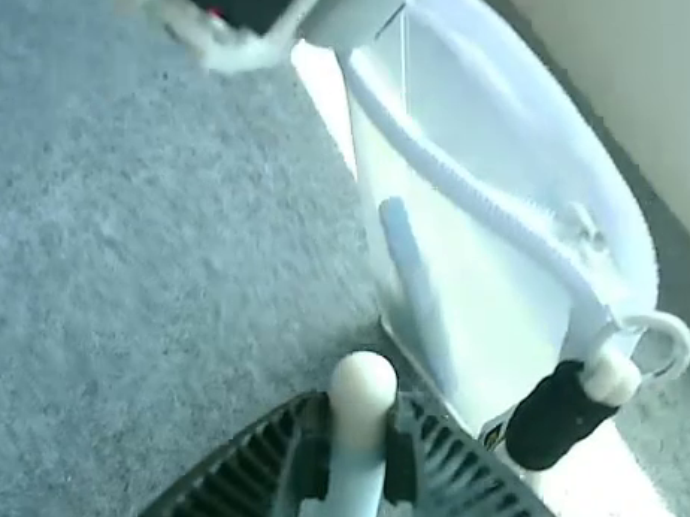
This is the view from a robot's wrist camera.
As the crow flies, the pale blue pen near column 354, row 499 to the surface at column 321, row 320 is 22.1 cm.
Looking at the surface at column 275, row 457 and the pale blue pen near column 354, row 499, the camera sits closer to the surface at column 275, row 457.
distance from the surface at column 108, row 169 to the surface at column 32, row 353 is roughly 10.8 cm
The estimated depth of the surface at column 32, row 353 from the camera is 30.0 cm.
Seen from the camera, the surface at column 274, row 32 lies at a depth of 12.6 cm.
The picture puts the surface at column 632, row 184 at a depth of 50.1 cm.
